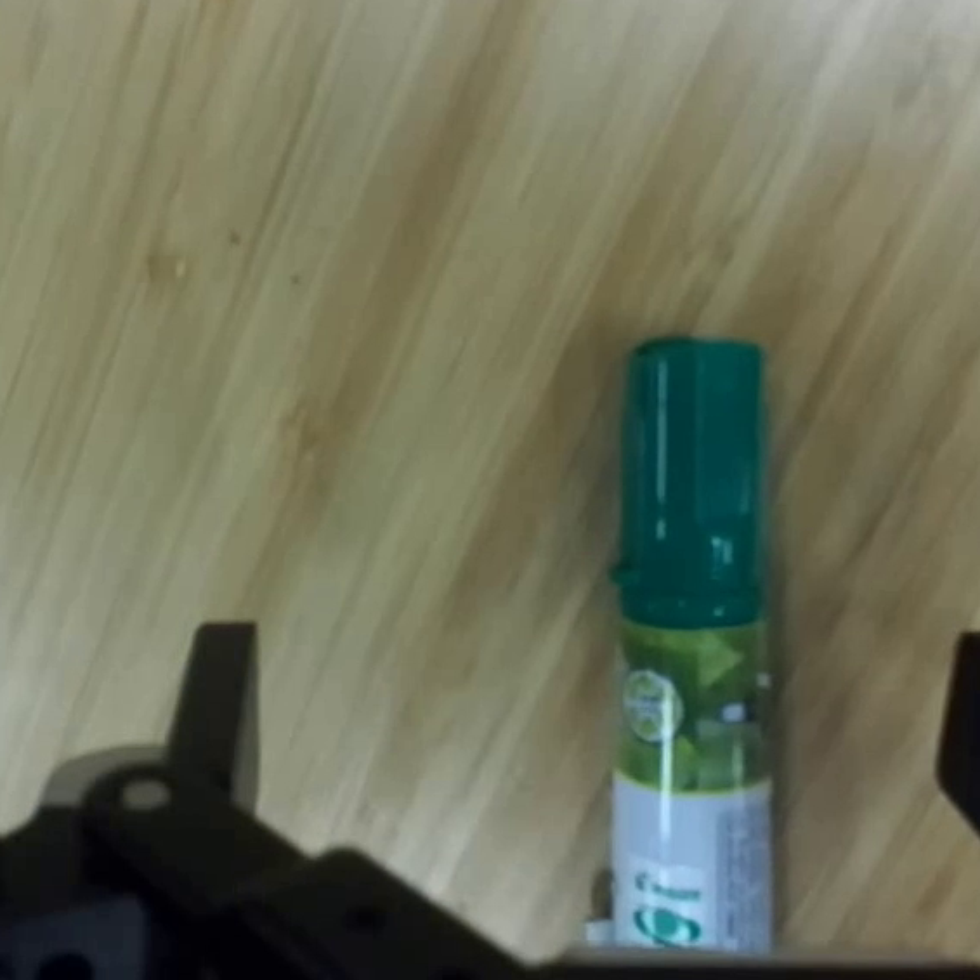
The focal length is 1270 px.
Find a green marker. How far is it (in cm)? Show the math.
Position in the image: (696, 665)
Edges: (622, 645), (773, 646)
Span in the image = √((773 − 622)² + (646 − 645)²) = 151 px
Actual span ≈ 1.8 cm
Depth = focal length × actual span / span in the image = 1270 × 1.8 / 151 = 15.1 cm
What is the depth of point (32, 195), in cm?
18.1
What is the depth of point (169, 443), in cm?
18.5
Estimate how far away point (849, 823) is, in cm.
17.6
